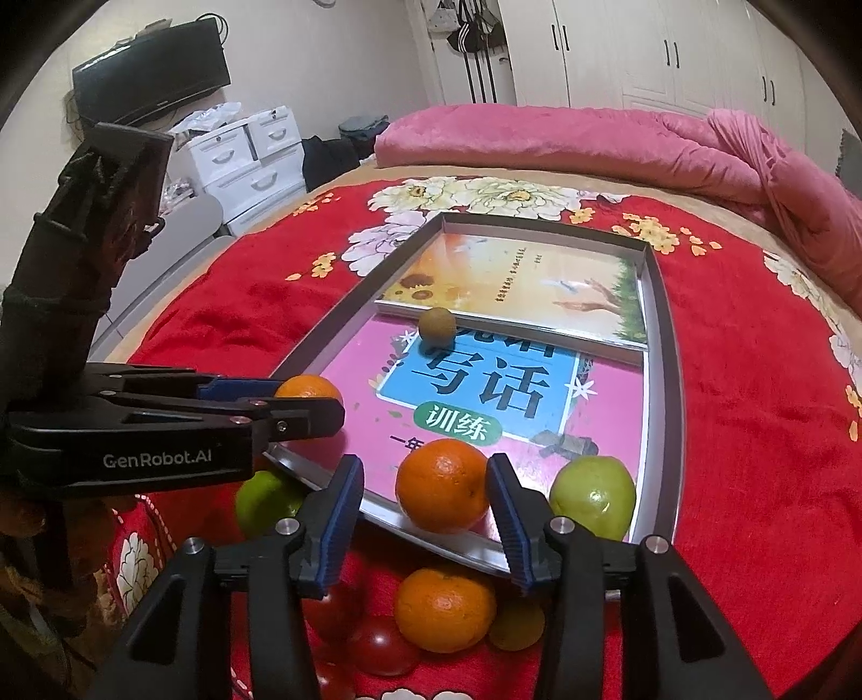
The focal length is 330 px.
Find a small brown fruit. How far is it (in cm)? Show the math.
Pixel: (437, 324)
Endpoints: (437, 307), (437, 347)
Span in the image = 347 − 307 = 40 px
Physical span ≈ 2.6 cm
Depth = focal length × physical span ÷ span in the image = 330 × 2.6 ÷ 40 = 21.4 cm
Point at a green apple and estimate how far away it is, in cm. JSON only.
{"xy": [593, 497], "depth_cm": 10.5}
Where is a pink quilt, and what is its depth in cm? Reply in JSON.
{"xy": [593, 140], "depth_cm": 46.2}
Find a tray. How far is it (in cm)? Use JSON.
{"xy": [664, 345], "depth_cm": 17.4}
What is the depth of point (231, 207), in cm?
104.8
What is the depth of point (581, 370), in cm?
19.3
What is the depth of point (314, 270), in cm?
32.4
